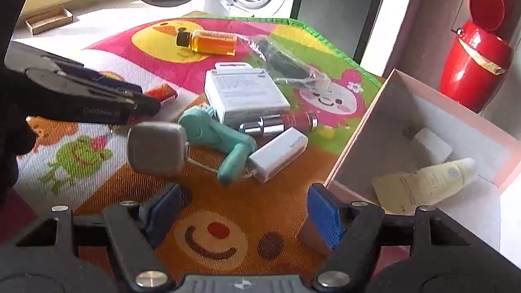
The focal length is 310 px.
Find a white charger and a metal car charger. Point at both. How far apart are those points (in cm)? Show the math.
White charger: at (281, 153), depth ~ 25.5 cm
Metal car charger: at (281, 124), depth ~ 28.3 cm
Gap in the image plane ~ 2.3 cm
Depth gap = 28.3 - 25.5 = 2.8 cm
Total distance = sqrt(gap in the image plane**2 + depth gap**2) = sqrt(2.3**2 + 2.8**2) = 3.6 cm
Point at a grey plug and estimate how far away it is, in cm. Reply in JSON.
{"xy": [156, 147], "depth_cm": 20.4}
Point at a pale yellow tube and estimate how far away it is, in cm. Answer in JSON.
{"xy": [425, 180], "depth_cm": 25.0}
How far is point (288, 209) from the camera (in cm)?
23.3
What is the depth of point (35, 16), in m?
1.577
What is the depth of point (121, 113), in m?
0.202
